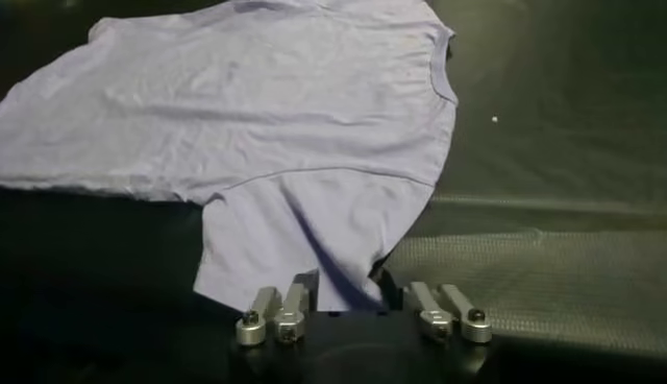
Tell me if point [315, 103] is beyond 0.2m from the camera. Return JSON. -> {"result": true}
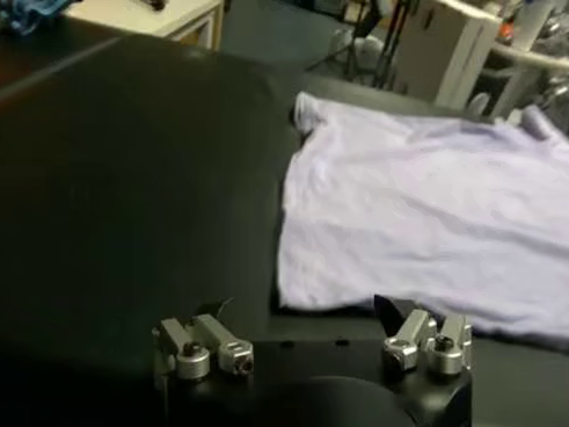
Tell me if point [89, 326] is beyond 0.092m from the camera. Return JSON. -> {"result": true}
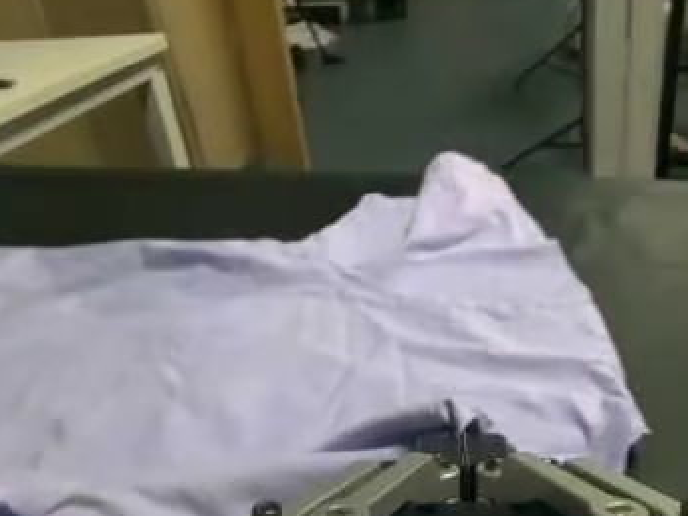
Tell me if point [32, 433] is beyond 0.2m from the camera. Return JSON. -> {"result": true}
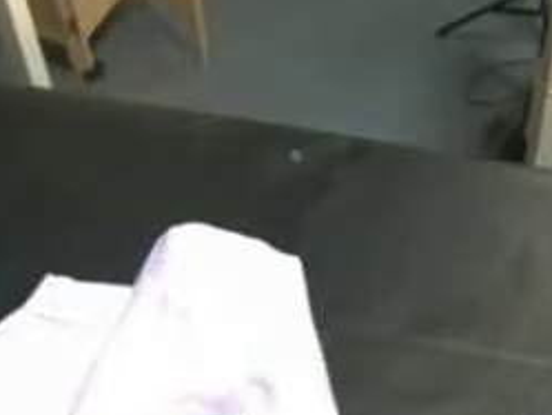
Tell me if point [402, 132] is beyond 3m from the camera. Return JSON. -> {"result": false}
